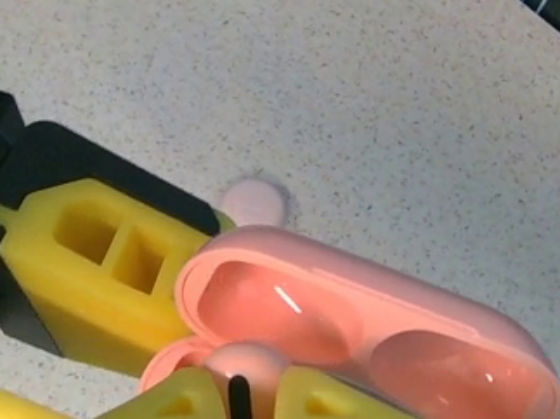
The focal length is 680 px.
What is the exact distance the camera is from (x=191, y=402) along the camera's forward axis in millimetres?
83

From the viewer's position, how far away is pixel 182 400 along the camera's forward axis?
0.274 feet

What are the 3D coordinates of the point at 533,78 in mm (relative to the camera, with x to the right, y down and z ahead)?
(221, -115, 597)

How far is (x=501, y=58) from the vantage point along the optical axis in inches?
23.79

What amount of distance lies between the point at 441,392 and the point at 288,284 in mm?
30

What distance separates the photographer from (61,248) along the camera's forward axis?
11.4 cm

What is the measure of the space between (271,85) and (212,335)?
0.472m

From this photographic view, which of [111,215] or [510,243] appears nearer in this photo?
[111,215]

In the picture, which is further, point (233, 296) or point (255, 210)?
point (255, 210)

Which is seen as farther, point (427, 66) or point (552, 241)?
point (427, 66)

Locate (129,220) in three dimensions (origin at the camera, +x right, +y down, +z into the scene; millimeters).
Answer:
(-26, 2, 118)

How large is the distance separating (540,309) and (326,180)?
17.8 centimetres

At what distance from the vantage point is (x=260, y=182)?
501mm

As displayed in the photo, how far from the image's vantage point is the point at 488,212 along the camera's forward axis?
1.744 ft

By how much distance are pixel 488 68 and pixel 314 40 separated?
0.505 feet

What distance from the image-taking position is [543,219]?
53.4 centimetres

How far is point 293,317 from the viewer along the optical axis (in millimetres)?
107

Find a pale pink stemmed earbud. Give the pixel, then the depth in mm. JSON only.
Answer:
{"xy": [236, 366], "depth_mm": 94}
